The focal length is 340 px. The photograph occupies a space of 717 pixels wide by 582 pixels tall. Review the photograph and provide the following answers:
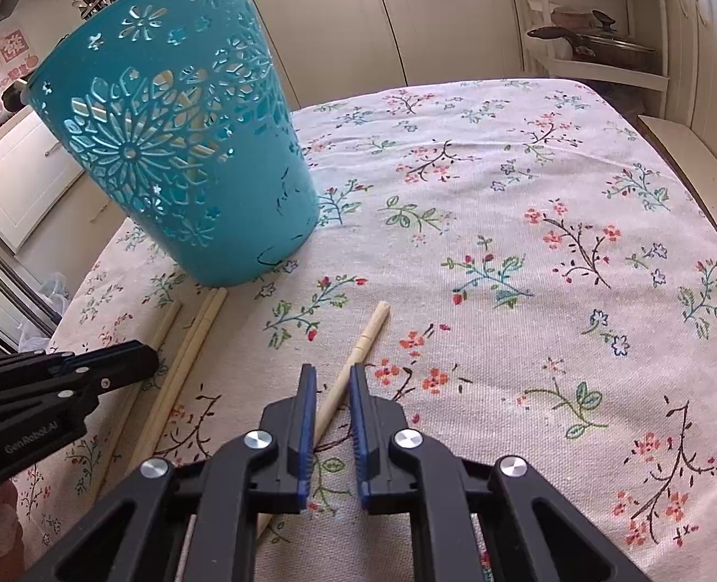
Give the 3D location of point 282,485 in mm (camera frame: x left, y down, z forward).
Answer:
(16, 42, 63)

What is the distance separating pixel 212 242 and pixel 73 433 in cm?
11.8

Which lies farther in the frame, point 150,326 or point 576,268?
point 150,326

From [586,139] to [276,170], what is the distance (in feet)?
0.732

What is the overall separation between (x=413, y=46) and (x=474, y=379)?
1019 millimetres

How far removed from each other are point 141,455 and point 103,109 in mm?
161

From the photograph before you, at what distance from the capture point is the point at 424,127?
0.828 ft

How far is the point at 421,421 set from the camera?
0.118m

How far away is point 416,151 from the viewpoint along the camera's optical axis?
0.230 meters

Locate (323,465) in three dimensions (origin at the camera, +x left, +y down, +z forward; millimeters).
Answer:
(12, 66, 116)

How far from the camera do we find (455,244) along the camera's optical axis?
16.7 cm

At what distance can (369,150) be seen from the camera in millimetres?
251

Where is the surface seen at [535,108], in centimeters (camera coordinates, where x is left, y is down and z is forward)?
(-15.7, -15.8, 23.3)

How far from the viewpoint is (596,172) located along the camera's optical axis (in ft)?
0.558

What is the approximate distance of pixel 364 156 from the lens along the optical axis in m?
0.245

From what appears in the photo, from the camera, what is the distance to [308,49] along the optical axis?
2.770 ft

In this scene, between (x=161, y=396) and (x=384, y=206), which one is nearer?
(x=161, y=396)

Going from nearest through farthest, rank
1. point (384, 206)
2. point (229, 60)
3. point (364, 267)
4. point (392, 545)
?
point (392, 545) < point (229, 60) < point (364, 267) < point (384, 206)

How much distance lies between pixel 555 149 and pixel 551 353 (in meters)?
0.158

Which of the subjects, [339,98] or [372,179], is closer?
[372,179]

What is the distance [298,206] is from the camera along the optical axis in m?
0.187

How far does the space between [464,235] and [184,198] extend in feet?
0.465

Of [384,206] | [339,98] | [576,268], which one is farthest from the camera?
[339,98]
